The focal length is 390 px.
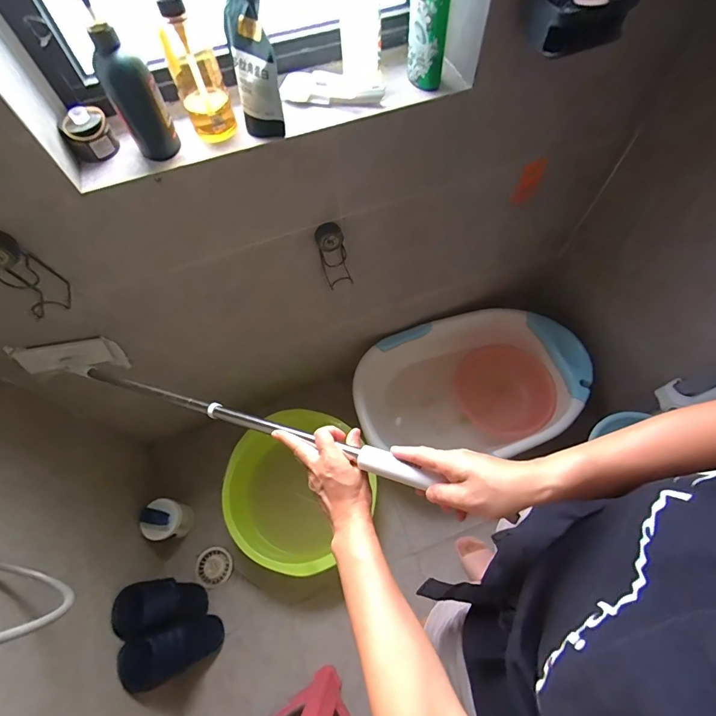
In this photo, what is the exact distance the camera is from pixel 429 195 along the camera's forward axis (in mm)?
984

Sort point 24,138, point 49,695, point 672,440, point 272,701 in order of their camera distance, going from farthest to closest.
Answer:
point 272,701 → point 49,695 → point 24,138 → point 672,440

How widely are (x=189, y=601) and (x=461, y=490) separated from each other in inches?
41.75

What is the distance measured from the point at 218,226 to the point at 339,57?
36.3 cm

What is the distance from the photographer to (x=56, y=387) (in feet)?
3.382

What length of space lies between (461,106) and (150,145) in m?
0.559

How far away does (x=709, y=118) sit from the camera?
0.765 meters

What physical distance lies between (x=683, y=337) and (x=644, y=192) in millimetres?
406

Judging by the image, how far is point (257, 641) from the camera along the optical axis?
3.661ft

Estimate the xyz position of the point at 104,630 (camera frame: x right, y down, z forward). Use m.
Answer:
(-0.570, 0.613, 0.869)

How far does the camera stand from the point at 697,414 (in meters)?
0.337

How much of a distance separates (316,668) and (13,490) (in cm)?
89.4

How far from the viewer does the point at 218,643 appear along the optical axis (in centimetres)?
107.4

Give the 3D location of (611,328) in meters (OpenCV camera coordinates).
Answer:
(0.782, -0.090, 1.193)

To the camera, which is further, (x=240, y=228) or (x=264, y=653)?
(x=264, y=653)

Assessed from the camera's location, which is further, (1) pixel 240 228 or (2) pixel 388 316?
(2) pixel 388 316

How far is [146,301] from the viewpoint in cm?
86.5

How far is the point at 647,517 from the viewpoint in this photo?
0.288 meters

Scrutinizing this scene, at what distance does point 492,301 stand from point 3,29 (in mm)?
1249

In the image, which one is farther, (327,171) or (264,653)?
(264,653)

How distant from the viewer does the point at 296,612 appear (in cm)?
113.2

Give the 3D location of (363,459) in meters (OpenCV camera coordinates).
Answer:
(0.007, 0.119, 0.452)

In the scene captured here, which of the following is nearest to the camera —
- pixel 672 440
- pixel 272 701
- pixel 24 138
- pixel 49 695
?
pixel 672 440
